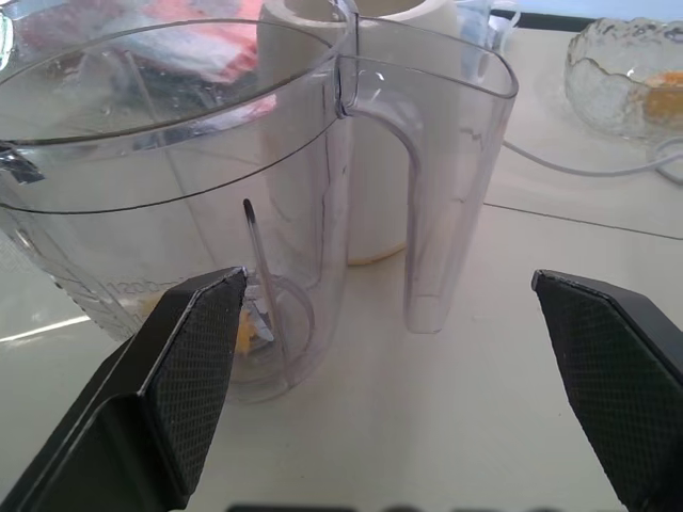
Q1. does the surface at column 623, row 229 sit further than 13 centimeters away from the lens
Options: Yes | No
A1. Yes

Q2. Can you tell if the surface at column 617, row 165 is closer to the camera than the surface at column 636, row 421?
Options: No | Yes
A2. No

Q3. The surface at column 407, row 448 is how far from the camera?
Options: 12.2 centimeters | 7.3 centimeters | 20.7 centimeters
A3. 20.7 centimeters

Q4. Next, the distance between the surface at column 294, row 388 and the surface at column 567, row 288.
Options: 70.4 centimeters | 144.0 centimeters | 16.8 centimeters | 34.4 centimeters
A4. 16.8 centimeters

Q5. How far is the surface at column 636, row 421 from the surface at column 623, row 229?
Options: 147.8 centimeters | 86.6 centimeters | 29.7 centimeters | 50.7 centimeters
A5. 29.7 centimeters

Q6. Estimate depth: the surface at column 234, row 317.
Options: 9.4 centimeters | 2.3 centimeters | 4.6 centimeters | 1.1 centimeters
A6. 9.4 centimeters

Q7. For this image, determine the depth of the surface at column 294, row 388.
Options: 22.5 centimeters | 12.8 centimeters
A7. 22.5 centimeters

